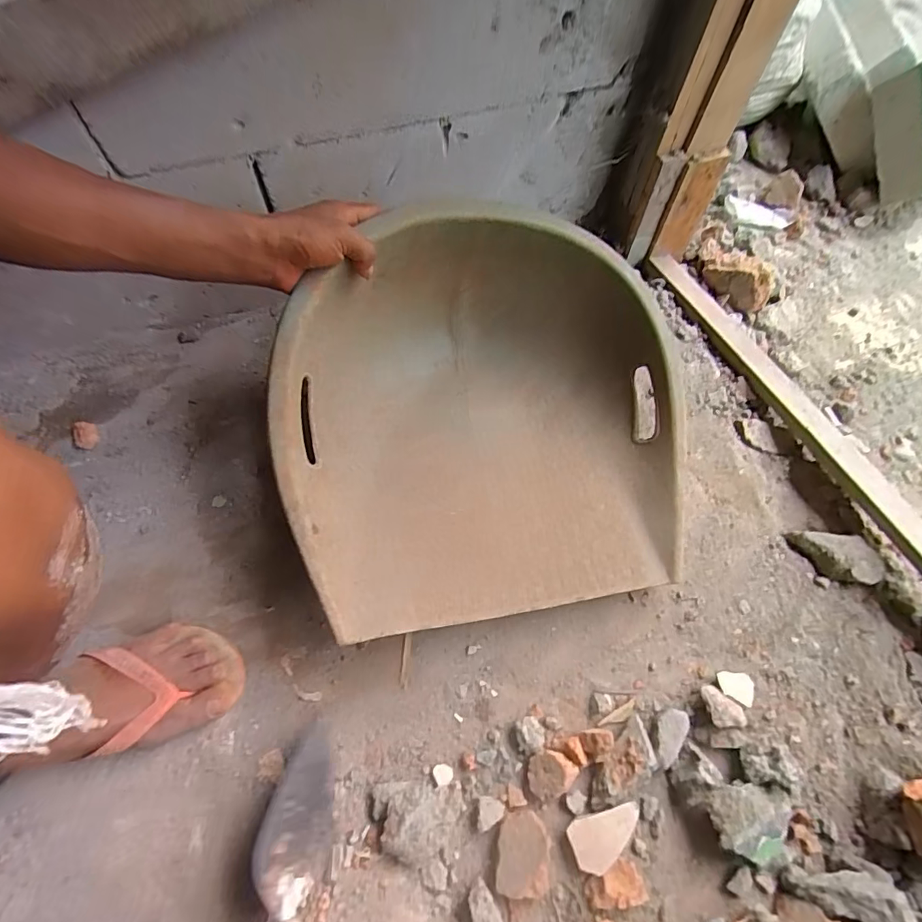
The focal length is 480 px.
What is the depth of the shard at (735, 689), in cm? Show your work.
Edge pixels: (716, 674), (754, 697)
Physical span ≈ 4.7 cm
Span in pixels = √((754 - 716)² + (697 - 674)²) = 44 px
Depth = focal length × physical span / span in pixels = 480 × 4.7 / 44 = 51.3 cm
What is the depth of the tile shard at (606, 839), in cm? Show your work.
Edge pixels: (566, 835), (639, 812)
Physical span ≈ 6.9 cm
Span in pixels = √((639 - 566)² + (835 - 812)²) = 77 px
Depth = focal length × physical span / span in pixels = 480 × 6.9 / 77 = 43.0 cm
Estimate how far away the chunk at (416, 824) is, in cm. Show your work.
Edge pixels: (430, 782), (409, 867)
Physical span ≈ 7.9 cm
Span in pixels = √((430 - 409)² + (867 - 782)²) = 88 px
Depth = focal length × physical span / span in pixels = 480 × 7.9 / 88 = 43.1 cm
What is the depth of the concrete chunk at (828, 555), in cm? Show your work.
Edge pixels: (791, 548), (882, 560)
Physical span ≈ 10.2 cm
Span in pixels = √((882 - 791)² + (560 - 548)²) = 92 px
Depth = focal length × physical span / span in pixels = 480 × 10.2 / 92 = 53.2 cm
